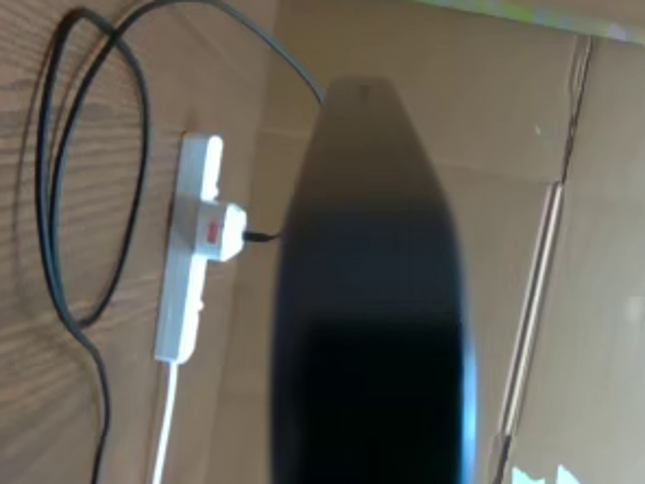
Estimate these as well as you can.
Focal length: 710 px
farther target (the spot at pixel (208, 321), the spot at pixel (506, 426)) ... spot at pixel (506, 426)
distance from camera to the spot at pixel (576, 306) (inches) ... 40.5
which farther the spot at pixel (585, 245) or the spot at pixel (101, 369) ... spot at pixel (585, 245)
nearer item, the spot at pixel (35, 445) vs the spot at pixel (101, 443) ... spot at pixel (35, 445)
